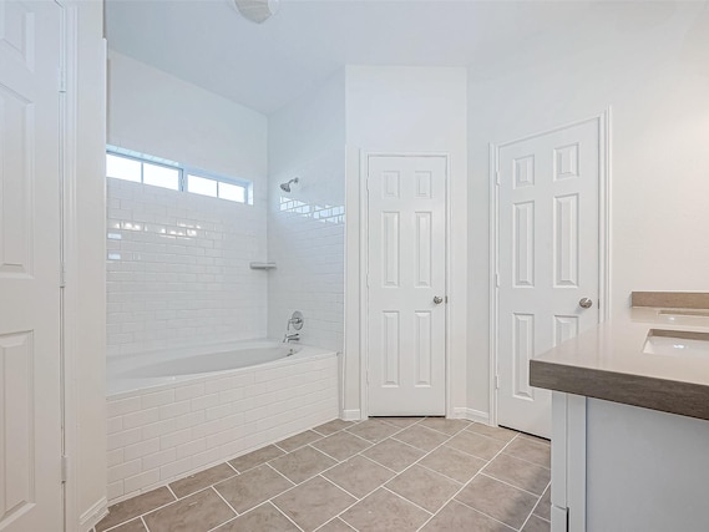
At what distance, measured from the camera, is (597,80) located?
6.63 ft

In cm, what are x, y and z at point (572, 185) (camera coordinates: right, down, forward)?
(134, -50, 208)

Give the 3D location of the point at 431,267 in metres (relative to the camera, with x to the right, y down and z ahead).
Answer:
(0.59, 0.01, 2.58)

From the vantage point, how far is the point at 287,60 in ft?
8.56

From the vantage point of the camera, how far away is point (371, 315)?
260cm

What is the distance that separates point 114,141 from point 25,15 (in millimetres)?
1538

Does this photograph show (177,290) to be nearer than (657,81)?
No

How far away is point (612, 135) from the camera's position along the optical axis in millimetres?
1945

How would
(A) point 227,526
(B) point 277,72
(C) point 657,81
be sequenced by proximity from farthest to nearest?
(B) point 277,72 → (C) point 657,81 → (A) point 227,526

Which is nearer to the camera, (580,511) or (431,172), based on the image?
(580,511)

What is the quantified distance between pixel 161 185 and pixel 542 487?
130 inches

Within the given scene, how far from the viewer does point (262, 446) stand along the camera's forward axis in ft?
6.90

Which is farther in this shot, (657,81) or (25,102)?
(657,81)

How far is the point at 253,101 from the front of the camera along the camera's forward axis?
3221 mm

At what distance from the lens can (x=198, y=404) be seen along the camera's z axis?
1862 millimetres

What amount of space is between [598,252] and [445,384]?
1342 mm

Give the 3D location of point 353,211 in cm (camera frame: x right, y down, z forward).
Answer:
(-1, -42, 263)

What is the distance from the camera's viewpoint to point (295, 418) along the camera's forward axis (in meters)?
2.31

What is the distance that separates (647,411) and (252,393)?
199 cm

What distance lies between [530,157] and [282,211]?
85.0 inches

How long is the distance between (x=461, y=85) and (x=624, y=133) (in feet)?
3.82

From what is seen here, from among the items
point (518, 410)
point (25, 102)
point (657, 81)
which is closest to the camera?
point (25, 102)

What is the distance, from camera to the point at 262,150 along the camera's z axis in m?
3.48
